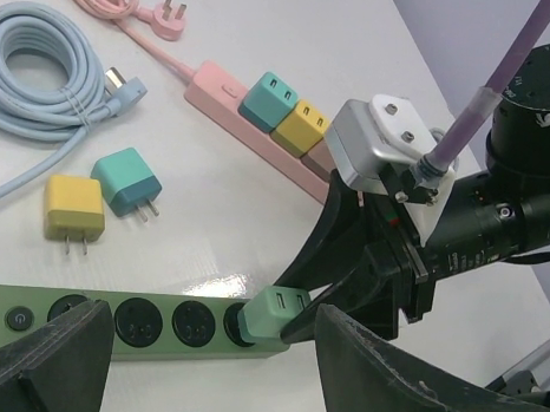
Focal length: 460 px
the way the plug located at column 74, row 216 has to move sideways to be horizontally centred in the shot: right.
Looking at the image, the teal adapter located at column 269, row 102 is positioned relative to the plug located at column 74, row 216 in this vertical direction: up.
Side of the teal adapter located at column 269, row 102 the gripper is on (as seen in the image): left
